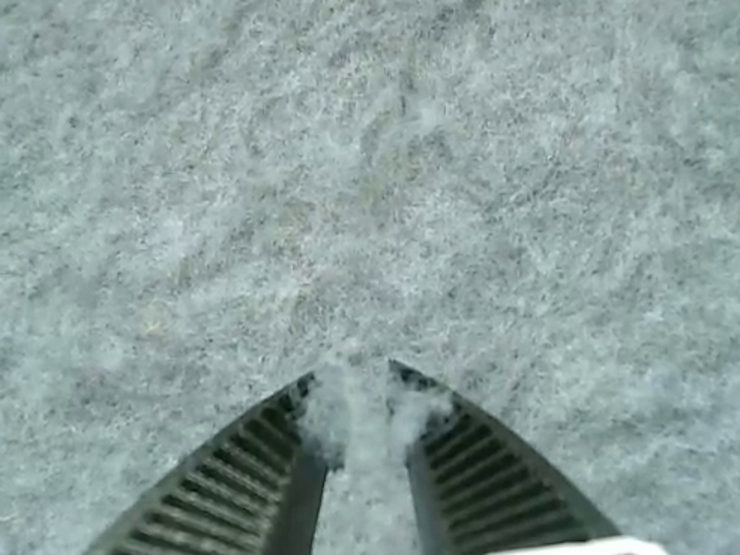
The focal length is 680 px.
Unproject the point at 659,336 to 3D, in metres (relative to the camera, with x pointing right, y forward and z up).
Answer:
(0.062, 0.144, -0.013)

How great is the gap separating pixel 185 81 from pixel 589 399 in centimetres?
13.3

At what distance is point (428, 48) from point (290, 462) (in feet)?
0.37

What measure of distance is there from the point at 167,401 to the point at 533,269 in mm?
93

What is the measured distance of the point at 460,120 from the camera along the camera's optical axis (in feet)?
0.55

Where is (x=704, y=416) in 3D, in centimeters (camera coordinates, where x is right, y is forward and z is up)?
(6.9, 13.9, -2.8)

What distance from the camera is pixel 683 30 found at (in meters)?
0.16

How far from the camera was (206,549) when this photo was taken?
8.5 centimetres

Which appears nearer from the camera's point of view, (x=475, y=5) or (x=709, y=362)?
(x=709, y=362)

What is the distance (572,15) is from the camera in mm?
167

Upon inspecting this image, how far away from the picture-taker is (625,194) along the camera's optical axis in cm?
15.3

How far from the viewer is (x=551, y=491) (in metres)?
0.09

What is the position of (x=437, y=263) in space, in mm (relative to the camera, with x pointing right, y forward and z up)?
(16, 159, 3)

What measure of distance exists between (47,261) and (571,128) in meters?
0.14

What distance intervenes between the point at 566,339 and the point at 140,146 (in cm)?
12.2

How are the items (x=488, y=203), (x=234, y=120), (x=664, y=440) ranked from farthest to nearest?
(x=234, y=120), (x=488, y=203), (x=664, y=440)

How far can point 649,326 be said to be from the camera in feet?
0.48

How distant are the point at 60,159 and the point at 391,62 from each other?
0.10 metres

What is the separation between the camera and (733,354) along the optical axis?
140 millimetres

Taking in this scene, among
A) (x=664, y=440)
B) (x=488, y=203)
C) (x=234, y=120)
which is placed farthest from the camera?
(x=234, y=120)

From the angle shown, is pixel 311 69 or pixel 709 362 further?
pixel 311 69

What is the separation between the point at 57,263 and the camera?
18.2cm
